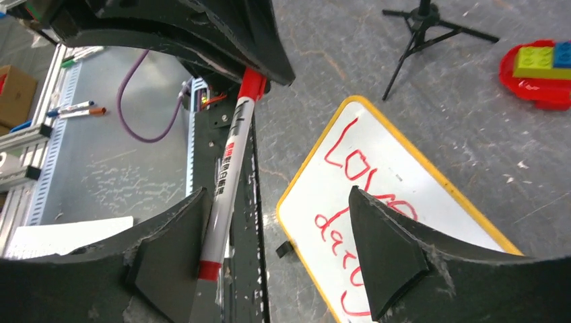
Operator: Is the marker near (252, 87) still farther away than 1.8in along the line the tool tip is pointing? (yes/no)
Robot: yes
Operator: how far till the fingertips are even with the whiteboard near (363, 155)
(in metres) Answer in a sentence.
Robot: The forward distance from the fingertips along the tool axis to the whiteboard near (363, 155) is 0.104m.
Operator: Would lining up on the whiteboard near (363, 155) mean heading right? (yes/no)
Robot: yes
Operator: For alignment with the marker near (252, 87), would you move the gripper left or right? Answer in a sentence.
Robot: Relative to the gripper, the marker near (252, 87) is on the left.
